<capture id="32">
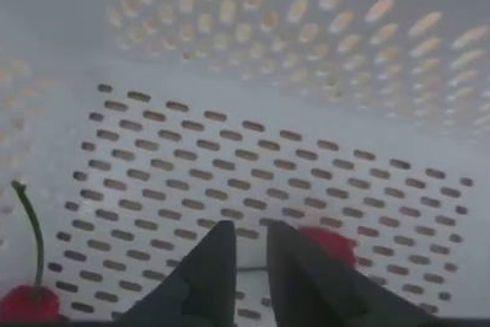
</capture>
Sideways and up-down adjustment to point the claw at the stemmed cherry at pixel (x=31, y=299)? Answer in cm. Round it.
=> left 7 and down 4
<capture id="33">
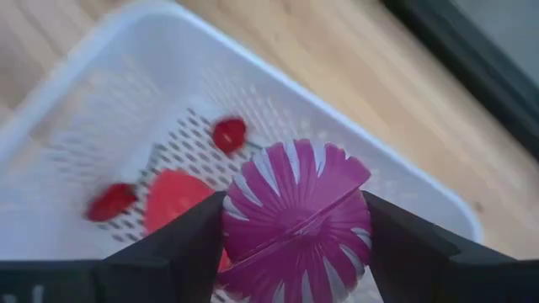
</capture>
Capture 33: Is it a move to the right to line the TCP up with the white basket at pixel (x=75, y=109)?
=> No
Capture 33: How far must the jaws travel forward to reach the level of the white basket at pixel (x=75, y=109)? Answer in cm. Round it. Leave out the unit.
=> 3
